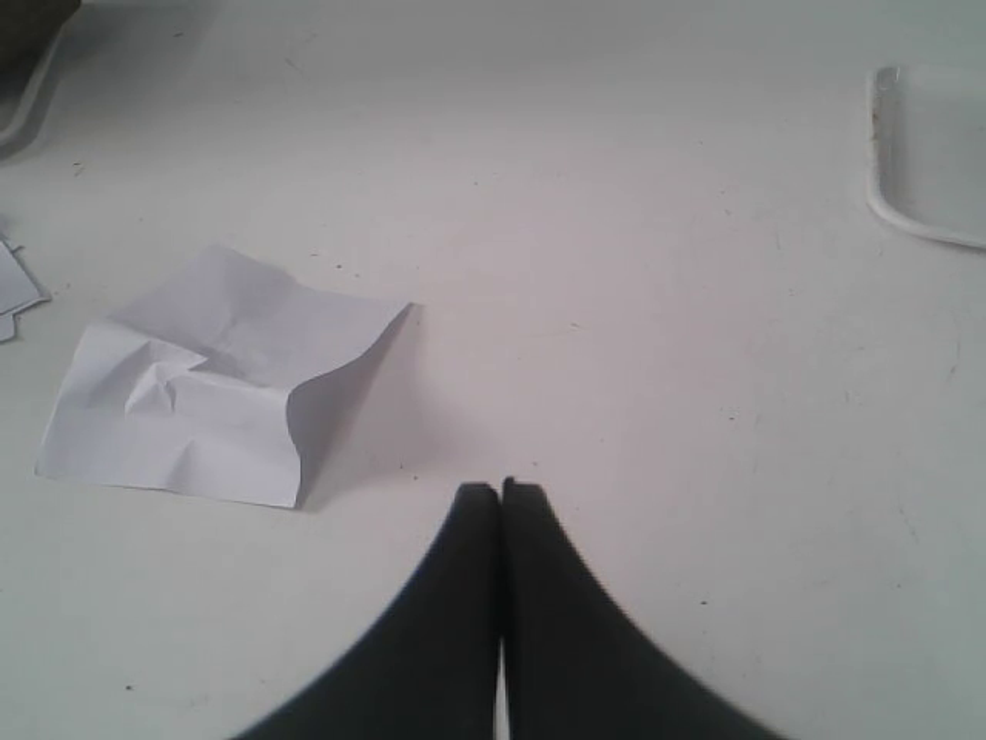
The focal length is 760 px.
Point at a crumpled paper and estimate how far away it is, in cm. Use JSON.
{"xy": [217, 378], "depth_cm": 28.2}
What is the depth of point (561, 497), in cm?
27.4
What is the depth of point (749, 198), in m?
0.412
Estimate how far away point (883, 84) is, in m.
0.490
